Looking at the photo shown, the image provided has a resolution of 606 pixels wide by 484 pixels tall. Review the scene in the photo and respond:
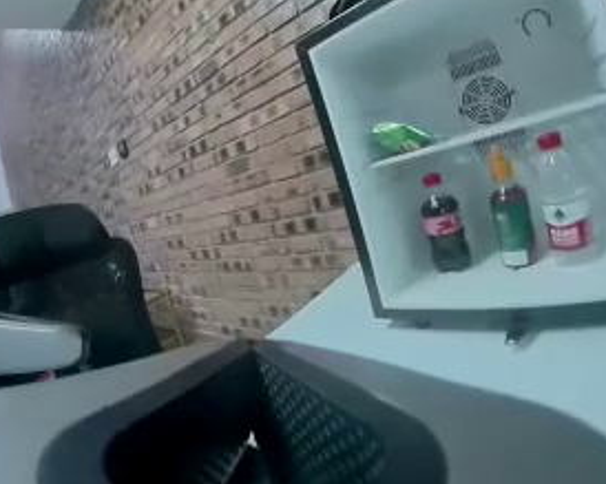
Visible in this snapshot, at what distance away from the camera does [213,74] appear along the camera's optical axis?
1.00 meters

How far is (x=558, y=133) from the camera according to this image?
373 millimetres

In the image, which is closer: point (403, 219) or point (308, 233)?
point (403, 219)

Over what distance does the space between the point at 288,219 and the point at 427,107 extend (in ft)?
1.89

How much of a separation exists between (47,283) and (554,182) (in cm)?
102.3

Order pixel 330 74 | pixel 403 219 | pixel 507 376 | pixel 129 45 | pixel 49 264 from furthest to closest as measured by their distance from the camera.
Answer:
pixel 129 45 → pixel 49 264 → pixel 403 219 → pixel 330 74 → pixel 507 376

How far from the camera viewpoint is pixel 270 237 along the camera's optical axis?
1.11 m

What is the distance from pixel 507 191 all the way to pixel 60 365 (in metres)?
0.53

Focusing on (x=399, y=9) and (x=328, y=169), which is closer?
(x=399, y=9)

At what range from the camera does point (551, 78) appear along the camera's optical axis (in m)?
0.43

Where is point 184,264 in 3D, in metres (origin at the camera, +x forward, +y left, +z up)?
(1.491, 0.539, -0.114)

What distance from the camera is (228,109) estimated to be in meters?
1.02

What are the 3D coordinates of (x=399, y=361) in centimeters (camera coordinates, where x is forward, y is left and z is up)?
(46.4, -13.3, -16.6)

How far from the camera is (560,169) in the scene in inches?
14.92

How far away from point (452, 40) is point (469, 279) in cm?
39.4

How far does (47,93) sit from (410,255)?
9.564 feet

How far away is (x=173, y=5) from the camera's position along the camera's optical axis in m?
0.99

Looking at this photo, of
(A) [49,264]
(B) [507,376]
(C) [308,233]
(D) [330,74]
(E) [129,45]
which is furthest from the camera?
(E) [129,45]

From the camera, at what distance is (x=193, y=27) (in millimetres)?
981

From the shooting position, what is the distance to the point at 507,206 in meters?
0.45

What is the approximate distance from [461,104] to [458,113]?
0.02 meters

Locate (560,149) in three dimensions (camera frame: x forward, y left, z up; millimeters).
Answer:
(375, -337, 103)

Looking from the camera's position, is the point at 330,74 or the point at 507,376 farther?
the point at 330,74
